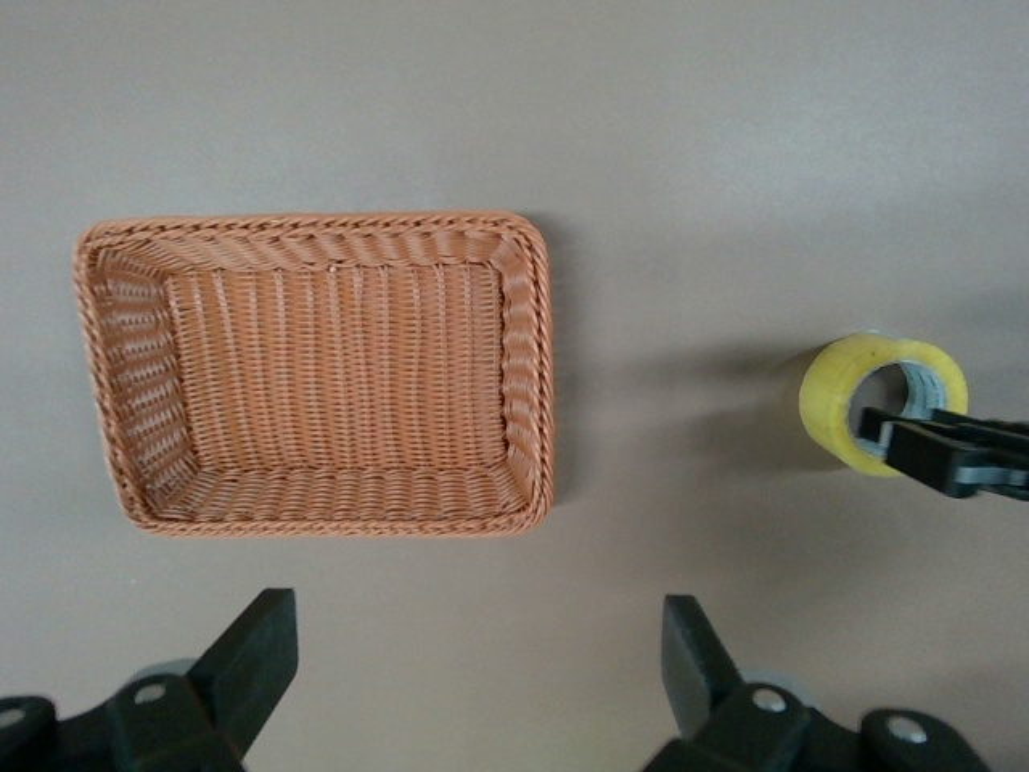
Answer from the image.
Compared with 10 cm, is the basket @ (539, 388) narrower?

Nope.

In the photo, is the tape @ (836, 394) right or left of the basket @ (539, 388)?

right

